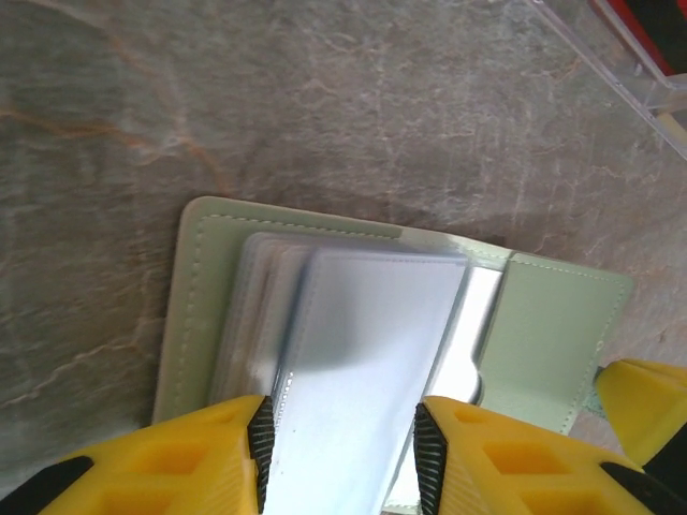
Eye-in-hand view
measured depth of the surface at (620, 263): 213 millimeters
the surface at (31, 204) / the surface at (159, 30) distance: 37 millimeters
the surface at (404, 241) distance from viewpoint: 121 millimeters
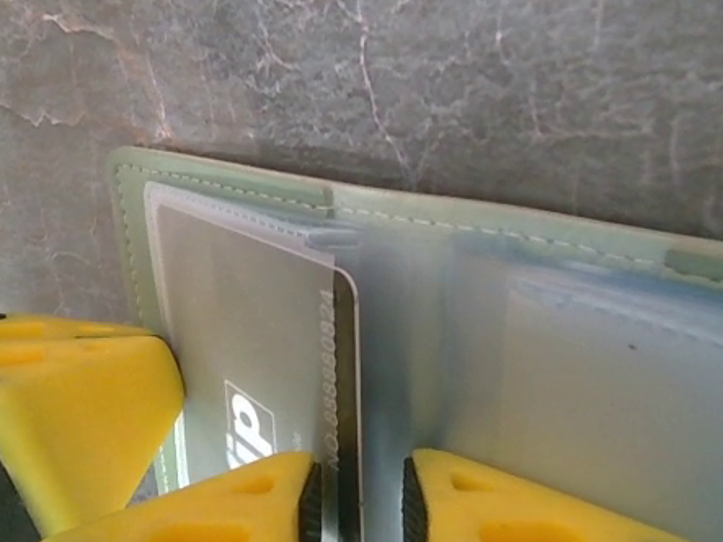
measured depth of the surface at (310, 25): 87 millimeters
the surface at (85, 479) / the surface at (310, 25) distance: 79 millimeters
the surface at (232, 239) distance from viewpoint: 103 millimeters
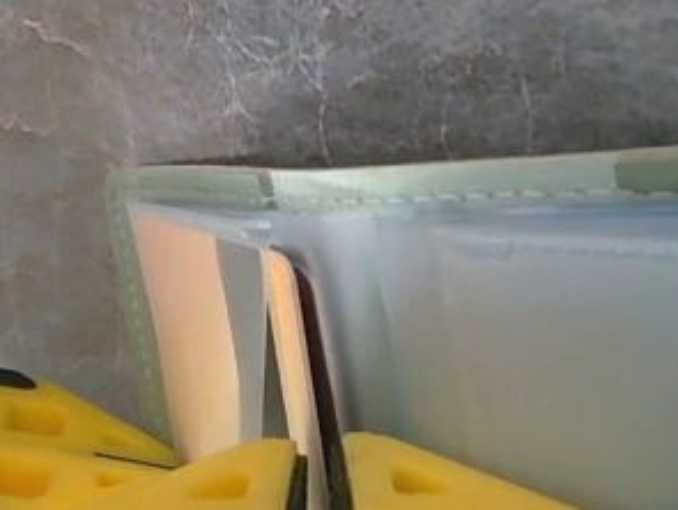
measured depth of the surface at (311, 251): 106 millimeters
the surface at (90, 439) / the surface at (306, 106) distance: 69 millimeters
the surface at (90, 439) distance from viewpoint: 149 millimeters
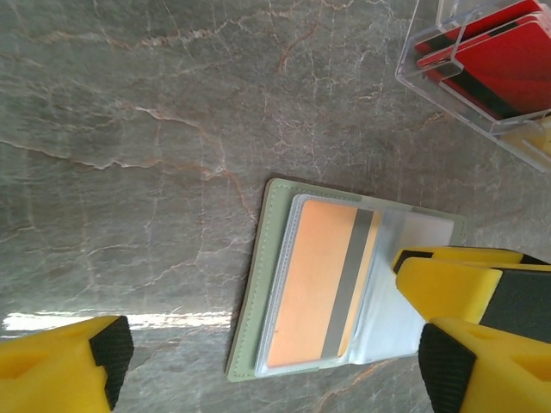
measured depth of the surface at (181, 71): 130 millimeters
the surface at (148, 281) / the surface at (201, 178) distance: 49 millimeters
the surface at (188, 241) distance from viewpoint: 146 millimeters
